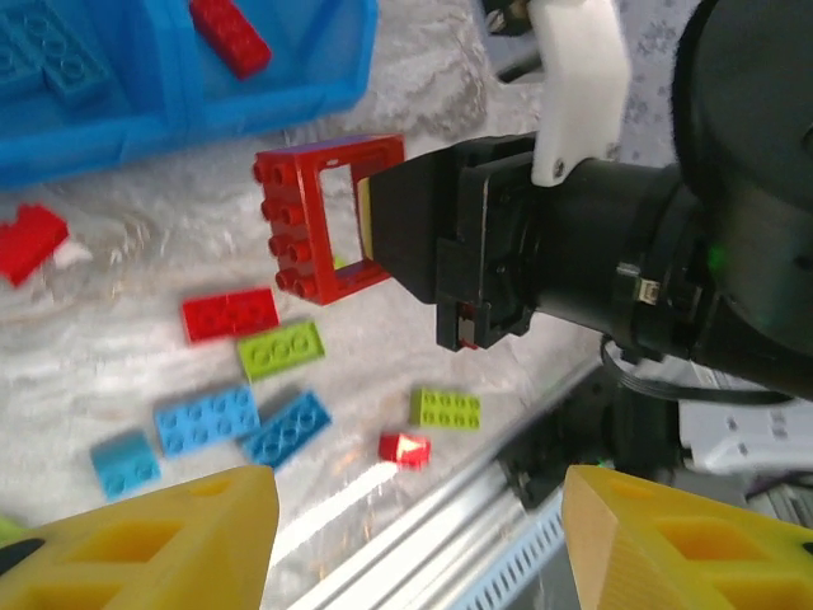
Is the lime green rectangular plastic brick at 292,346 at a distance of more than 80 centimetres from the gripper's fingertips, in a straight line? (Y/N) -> N
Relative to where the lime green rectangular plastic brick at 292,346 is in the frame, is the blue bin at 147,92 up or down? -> Up
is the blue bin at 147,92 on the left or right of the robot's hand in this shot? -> Left
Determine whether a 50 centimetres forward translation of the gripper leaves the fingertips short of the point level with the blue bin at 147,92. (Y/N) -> N
